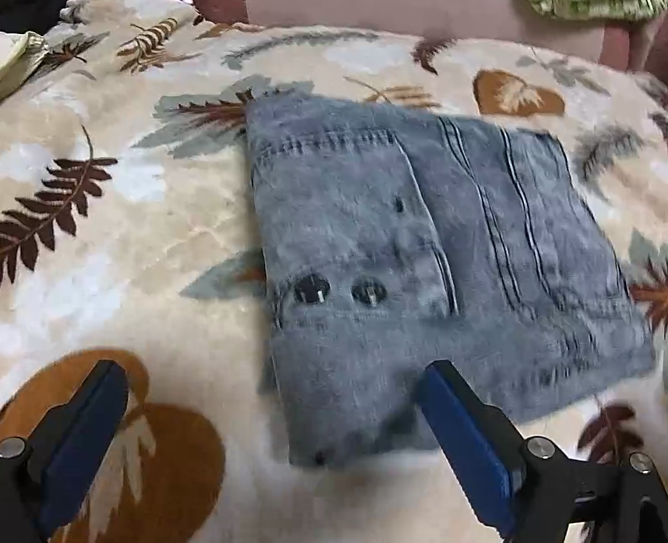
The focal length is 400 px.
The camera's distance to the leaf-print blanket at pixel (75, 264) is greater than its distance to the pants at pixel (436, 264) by 33 millimeters.
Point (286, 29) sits 503 millimeters from the camera.
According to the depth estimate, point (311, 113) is 247 millimeters from the camera.
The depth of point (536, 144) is 265 millimeters.
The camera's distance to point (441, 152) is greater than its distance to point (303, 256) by 58 millimeters.
